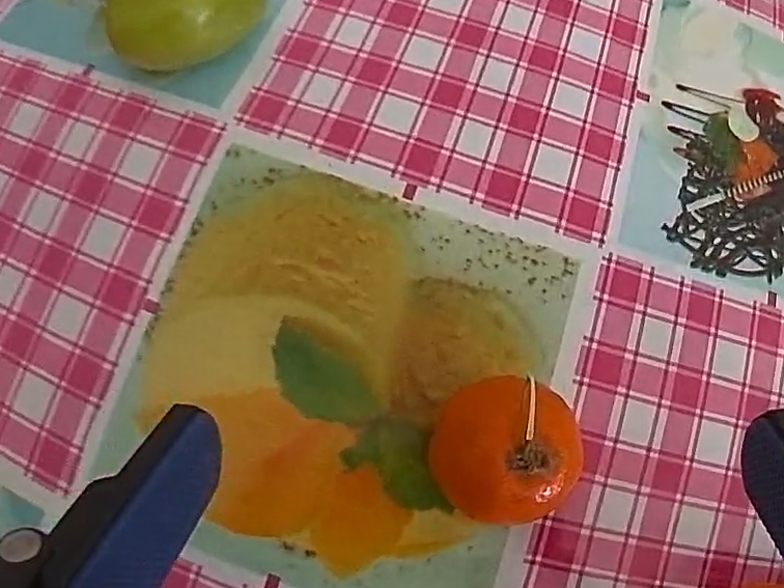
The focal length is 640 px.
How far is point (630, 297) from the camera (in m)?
0.185
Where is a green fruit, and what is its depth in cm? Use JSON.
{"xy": [175, 10], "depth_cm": 16.6}
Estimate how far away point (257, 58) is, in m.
0.195
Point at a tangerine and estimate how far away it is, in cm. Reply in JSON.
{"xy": [504, 455], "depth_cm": 13.2}
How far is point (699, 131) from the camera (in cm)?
21.3
